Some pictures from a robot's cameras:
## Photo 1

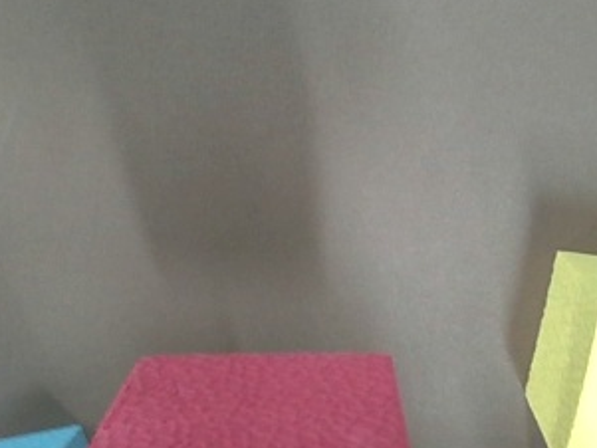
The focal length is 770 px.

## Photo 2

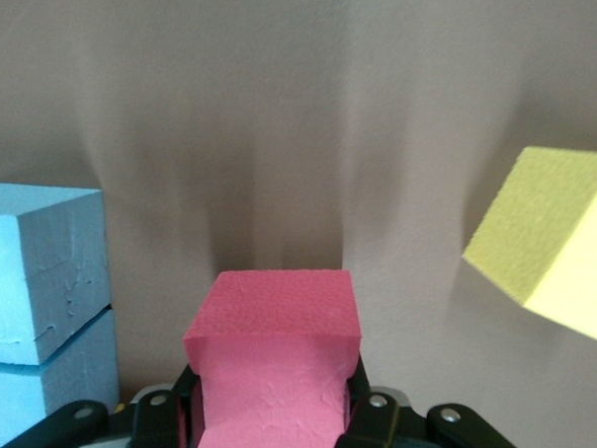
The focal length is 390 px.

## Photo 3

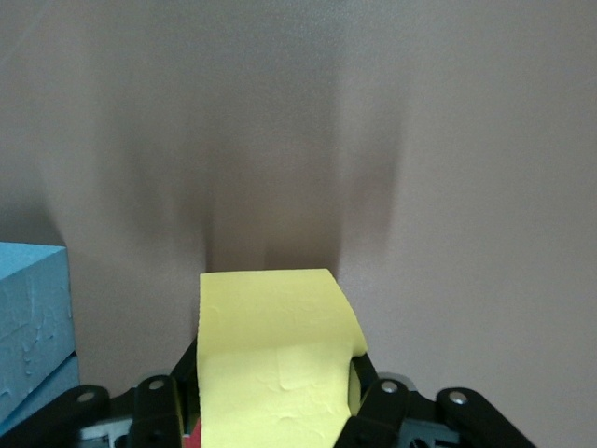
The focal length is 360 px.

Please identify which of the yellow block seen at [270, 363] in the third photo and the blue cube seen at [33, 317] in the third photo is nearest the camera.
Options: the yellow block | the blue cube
the yellow block

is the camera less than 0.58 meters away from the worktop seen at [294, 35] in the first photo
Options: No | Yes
Yes

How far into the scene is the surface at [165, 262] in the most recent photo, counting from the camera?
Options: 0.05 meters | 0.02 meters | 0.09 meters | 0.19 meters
0.19 meters

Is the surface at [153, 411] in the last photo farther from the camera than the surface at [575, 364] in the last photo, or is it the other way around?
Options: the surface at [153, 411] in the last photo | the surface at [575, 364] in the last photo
the surface at [575, 364] in the last photo

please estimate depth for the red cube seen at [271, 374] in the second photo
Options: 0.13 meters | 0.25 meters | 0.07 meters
0.13 meters

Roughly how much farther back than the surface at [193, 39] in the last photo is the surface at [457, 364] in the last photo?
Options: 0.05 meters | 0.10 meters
0.05 meters

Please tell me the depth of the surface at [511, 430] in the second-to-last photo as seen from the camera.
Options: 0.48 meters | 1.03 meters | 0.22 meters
0.22 meters

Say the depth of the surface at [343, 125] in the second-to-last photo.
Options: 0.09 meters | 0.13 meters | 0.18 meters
0.18 meters

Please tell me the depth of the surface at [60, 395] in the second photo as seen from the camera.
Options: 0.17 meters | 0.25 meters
0.17 meters

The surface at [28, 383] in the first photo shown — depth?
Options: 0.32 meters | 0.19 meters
0.32 meters

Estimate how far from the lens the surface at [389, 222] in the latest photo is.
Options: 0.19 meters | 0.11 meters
0.19 meters

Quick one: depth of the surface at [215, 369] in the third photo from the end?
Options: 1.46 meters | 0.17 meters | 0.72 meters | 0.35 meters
0.17 meters

